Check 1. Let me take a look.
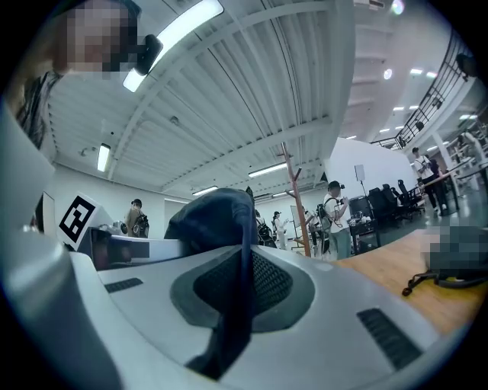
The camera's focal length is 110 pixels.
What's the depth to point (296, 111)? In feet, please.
5.6 ft
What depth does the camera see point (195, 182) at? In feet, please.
13.5 ft
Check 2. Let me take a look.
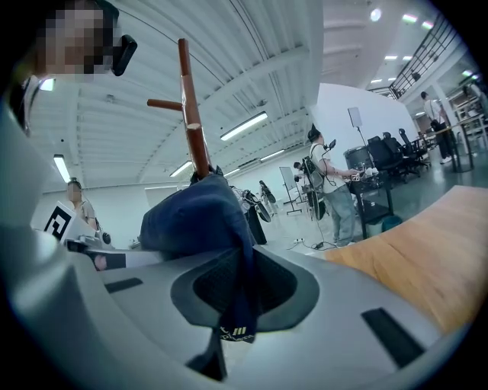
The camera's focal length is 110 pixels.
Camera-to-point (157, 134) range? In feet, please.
6.7 ft
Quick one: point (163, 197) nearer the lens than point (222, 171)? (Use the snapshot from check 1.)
no
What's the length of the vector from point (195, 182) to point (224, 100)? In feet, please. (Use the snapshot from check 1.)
10.7 ft
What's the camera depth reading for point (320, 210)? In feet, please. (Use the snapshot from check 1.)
6.0 ft
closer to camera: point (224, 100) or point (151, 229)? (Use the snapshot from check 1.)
point (224, 100)
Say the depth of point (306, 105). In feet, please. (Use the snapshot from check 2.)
8.0 ft
